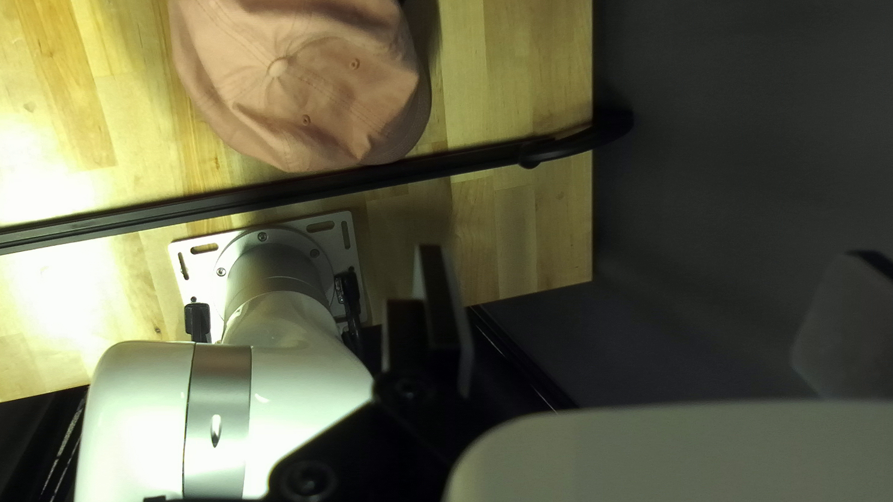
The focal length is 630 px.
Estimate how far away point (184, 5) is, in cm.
42.4
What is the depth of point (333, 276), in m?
0.674
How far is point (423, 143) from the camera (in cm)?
64.8
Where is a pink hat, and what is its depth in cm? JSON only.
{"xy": [292, 46], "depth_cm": 44.2}
